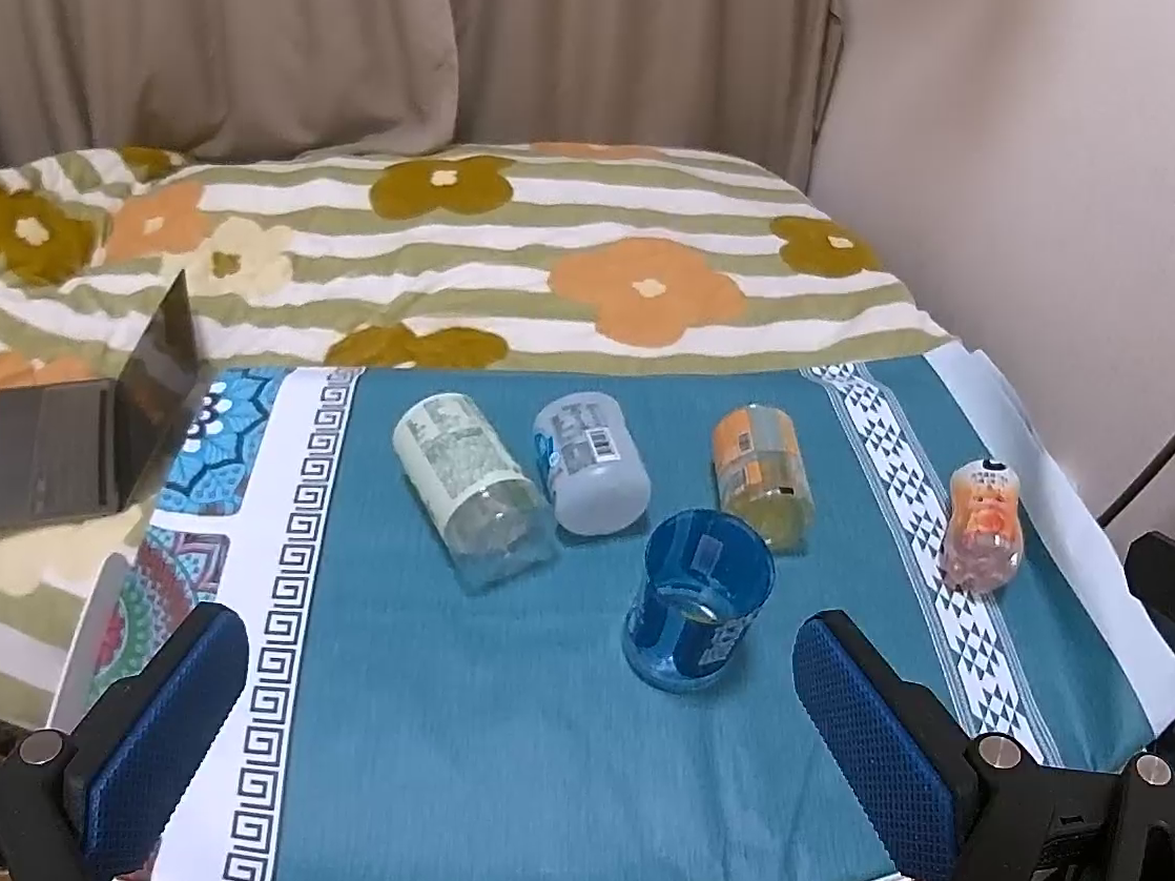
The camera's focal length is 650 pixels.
Prompt: If the picture were rotated 270 degrees clockwise, would the orange cup at (761, 476) appear below or above the open laptop?
Response: above

Prompt: If a grayscale depth render shows close things white and distant things black, which would be whiter, the open laptop or the orange cup at (761, 476)?
Response: the orange cup

Prompt: Would pulling the grey cup at (590, 466) toward the open laptop mean dragging it to the right in the image?
Response: no

